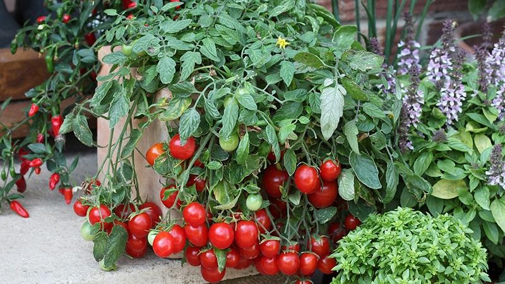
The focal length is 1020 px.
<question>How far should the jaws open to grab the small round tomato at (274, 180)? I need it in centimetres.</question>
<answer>Around 3.0 centimetres, I'd say.</answer>
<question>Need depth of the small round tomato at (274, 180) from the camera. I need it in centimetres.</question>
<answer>The camera is 95.9 centimetres from the small round tomato at (274, 180).</answer>
